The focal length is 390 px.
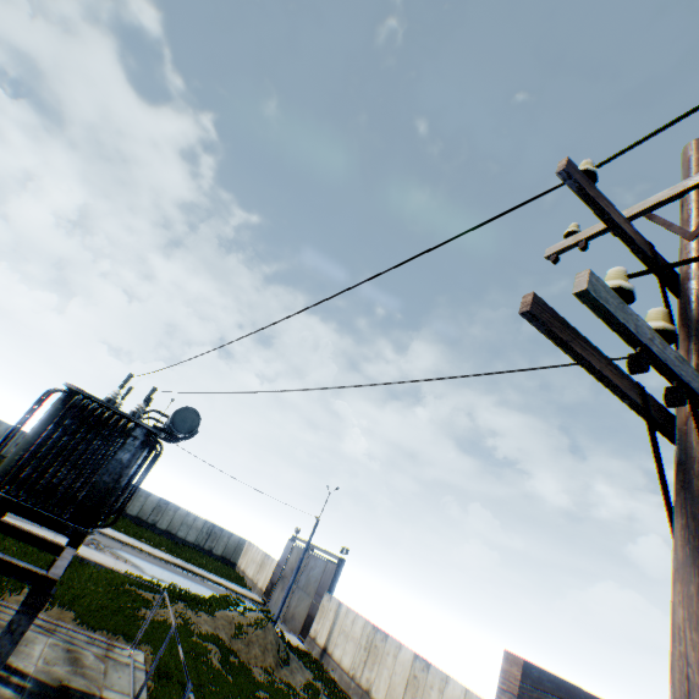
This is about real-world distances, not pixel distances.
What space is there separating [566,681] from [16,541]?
2635 cm

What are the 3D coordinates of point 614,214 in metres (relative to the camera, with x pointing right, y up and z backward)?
(1.64, 0.84, -2.43)

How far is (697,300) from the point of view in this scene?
7.83ft

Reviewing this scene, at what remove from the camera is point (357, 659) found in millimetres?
23447

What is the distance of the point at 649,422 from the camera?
2.03 m

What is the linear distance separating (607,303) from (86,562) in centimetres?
2950

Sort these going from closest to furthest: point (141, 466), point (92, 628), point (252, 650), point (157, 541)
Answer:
1. point (141, 466)
2. point (92, 628)
3. point (252, 650)
4. point (157, 541)

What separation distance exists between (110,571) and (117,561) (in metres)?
7.22

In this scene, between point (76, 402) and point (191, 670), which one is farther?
point (191, 670)

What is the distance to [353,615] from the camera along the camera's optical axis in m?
25.8

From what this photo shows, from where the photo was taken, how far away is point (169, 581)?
27.9 m

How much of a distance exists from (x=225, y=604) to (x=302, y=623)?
36.0 feet

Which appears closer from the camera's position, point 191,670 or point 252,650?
point 191,670

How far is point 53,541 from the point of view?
813 centimetres

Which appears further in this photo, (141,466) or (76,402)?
(141,466)

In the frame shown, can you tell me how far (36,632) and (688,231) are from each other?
61.5 ft

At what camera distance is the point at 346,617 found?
2626cm

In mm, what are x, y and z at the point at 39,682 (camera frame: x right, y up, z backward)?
(-8215, -8810, -10382)

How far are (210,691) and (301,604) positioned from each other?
1899cm

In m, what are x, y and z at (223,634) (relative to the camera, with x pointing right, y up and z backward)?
(-6.46, -14.49, -20.02)

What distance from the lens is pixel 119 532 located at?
35453 mm

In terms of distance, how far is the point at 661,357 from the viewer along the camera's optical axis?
173 cm

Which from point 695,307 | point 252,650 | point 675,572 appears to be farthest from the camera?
point 252,650
